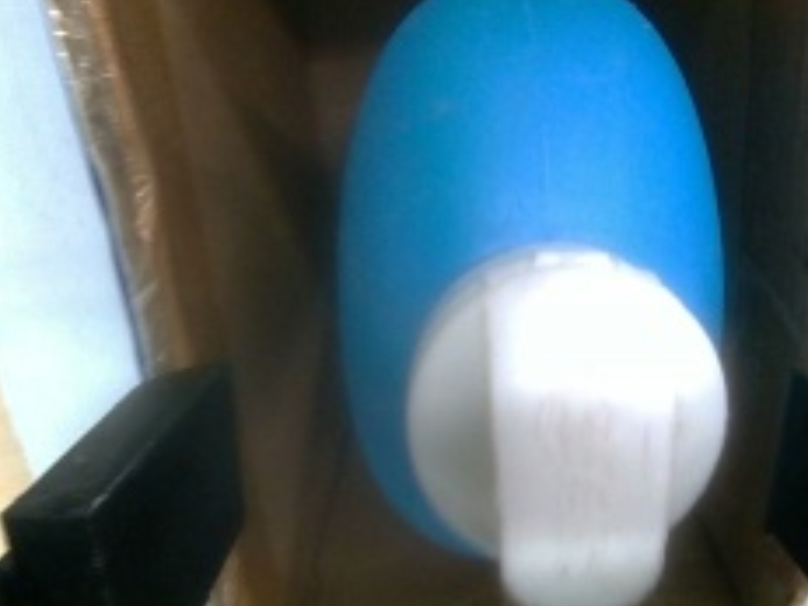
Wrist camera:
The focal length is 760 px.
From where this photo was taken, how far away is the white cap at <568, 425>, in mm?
Around 61 mm.
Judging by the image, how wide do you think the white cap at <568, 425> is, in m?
Around 0.028 m.
